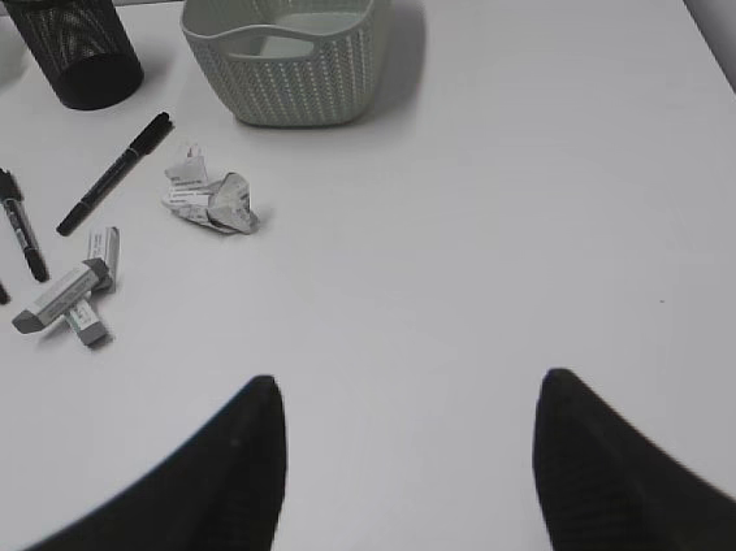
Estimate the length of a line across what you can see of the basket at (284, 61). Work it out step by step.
Real size ≈ 13.9 cm
Opposite edges: (199, 63), (381, 63)
Size in the image = 381 - 199 = 182 px
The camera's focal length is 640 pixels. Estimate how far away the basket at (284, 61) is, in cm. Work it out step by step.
Depth = focal length * real size / size in the image = 640 * 13.9 / 182 = 48.9 cm
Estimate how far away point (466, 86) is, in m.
0.556
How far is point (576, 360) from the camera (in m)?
0.386
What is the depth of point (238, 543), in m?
0.092
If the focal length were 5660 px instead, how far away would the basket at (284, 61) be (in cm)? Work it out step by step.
Depth = focal length * real size / size in the image = 5660 * 13.9 / 182 = 432.3 cm
